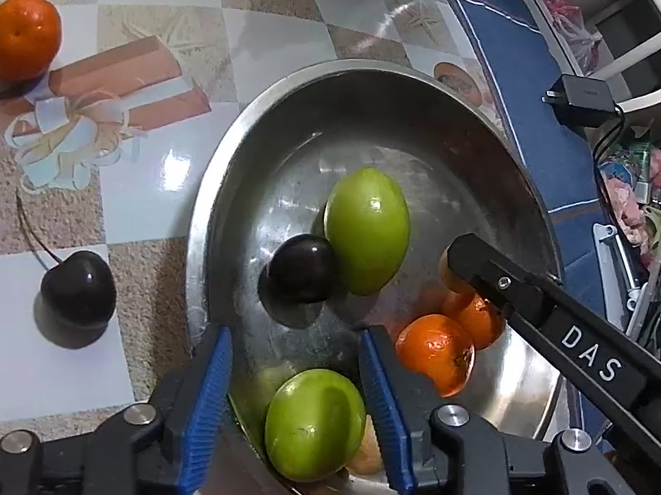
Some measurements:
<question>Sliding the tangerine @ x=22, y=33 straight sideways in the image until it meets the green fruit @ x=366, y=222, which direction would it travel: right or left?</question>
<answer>right</answer>
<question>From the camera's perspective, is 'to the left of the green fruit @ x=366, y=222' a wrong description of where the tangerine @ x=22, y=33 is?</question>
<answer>no</answer>
